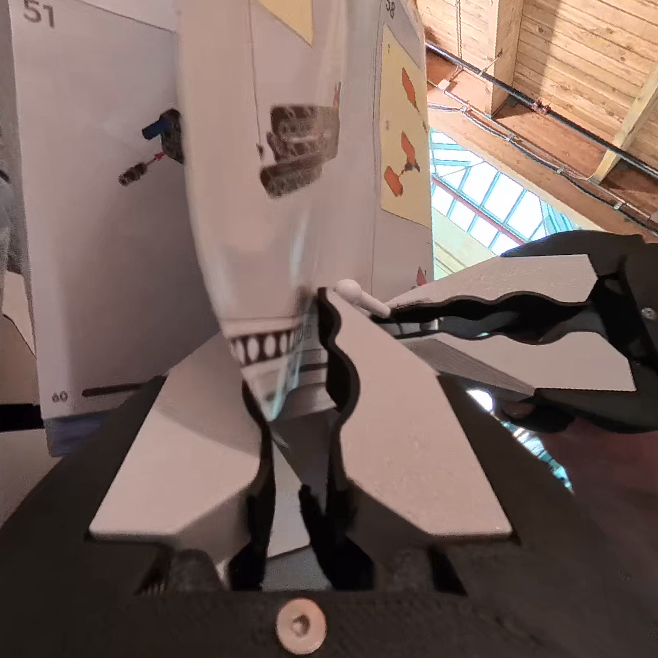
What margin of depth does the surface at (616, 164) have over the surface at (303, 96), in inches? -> roughly 157.5 inches
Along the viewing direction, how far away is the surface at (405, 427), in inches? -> roughly 3.2 inches
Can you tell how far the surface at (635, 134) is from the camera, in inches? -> roughly 142.0 inches
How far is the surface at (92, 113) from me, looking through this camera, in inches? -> roughly 4.4 inches
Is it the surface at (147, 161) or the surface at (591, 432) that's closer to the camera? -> the surface at (147, 161)
